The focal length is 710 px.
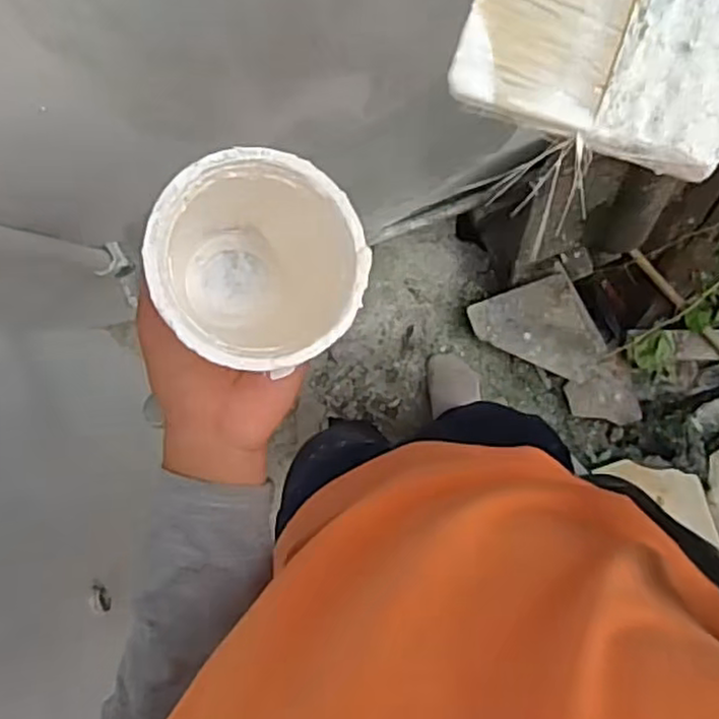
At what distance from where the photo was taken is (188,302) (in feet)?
1.287

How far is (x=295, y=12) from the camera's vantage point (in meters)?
0.400

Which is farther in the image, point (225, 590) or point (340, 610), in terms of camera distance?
point (225, 590)

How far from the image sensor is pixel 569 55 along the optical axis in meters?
0.223

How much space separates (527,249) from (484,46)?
103.8 centimetres

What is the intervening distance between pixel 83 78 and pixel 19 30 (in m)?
0.063

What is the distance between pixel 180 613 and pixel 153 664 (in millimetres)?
33

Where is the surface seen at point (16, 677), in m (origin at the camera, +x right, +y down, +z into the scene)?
(-0.369, 0.343, 0.766)

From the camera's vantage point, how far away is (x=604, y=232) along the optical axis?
1307mm

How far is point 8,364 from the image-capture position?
86.2 cm

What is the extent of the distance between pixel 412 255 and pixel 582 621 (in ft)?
3.753

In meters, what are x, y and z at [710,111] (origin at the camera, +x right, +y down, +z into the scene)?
(0.111, -0.078, 0.224)

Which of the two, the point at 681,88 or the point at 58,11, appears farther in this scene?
the point at 58,11

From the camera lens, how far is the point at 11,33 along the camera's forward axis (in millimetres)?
332

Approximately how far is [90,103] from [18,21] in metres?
0.108

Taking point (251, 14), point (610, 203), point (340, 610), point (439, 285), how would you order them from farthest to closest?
point (439, 285), point (610, 203), point (251, 14), point (340, 610)

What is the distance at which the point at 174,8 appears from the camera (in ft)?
1.176

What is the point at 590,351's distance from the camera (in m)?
1.312

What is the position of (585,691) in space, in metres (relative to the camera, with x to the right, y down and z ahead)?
(0.075, 0.110, 0.237)

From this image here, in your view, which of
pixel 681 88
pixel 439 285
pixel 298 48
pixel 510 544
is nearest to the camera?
pixel 681 88

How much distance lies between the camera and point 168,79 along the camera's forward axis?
42.7 centimetres

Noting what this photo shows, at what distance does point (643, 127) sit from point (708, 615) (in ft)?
1.088

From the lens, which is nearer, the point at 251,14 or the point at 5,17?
the point at 5,17
